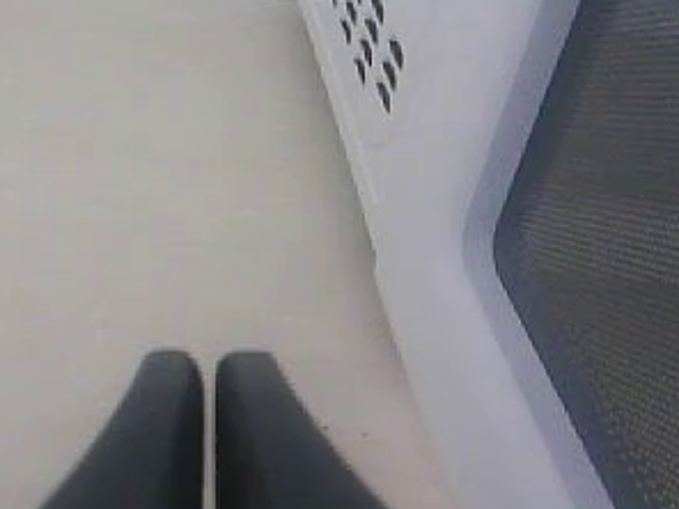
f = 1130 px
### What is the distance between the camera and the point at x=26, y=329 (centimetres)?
39.4 cm

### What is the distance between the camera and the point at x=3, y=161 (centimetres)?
47.2 cm

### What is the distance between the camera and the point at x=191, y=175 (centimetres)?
49.6 cm

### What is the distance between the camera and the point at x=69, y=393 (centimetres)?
37.5 cm

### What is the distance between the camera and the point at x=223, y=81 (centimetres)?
57.2 cm

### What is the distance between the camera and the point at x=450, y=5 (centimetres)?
39.7 cm

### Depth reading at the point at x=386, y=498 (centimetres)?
37.2 cm

